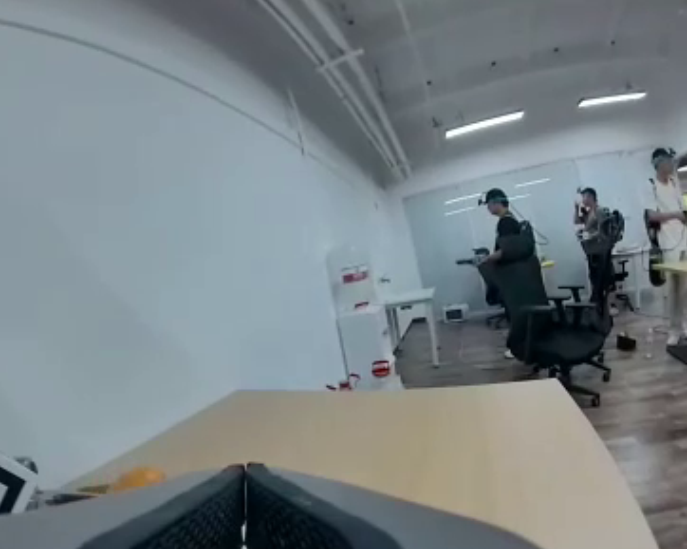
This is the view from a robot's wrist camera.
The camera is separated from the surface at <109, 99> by 68.0 cm.
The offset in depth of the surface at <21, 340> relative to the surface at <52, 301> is -8.7 cm.
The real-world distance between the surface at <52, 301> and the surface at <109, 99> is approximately 70.8 cm.
